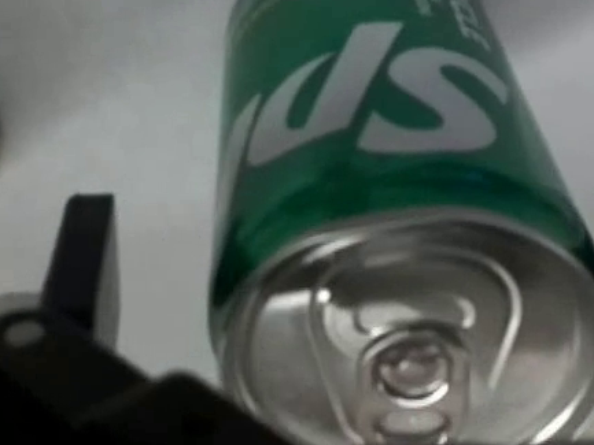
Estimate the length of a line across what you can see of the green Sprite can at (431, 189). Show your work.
Real span ~ 4.9 cm
Edge pixels: (219, 206), (559, 179)
Apparent span = sqrt((559 - 219)**2 + (206 - 179)**2) = 341 px
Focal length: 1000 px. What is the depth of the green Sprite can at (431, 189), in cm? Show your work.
Depth = focal length * real span / apparent span = 1000 * 4.9 / 341 = 14.4 cm
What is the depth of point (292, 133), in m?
0.15
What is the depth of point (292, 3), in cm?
18.8
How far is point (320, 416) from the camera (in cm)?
14.3
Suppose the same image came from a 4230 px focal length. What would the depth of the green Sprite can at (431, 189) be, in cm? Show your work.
Depth = focal length * real span / apparent span = 4230 * 4.9 / 341 = 60.8 cm
